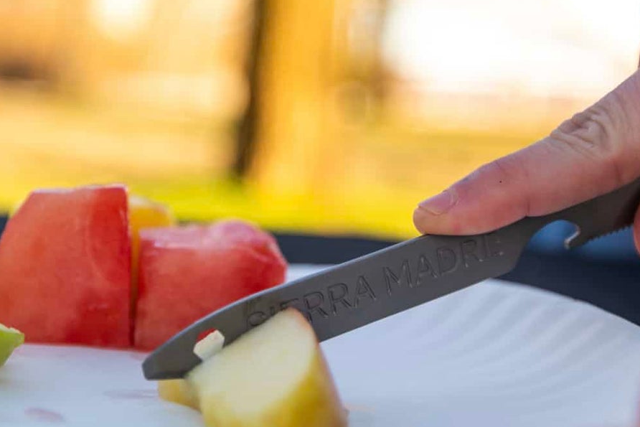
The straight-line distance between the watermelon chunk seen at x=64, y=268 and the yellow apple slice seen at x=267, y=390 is 11 centimeters.
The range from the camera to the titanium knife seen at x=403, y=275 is 40 centimeters.
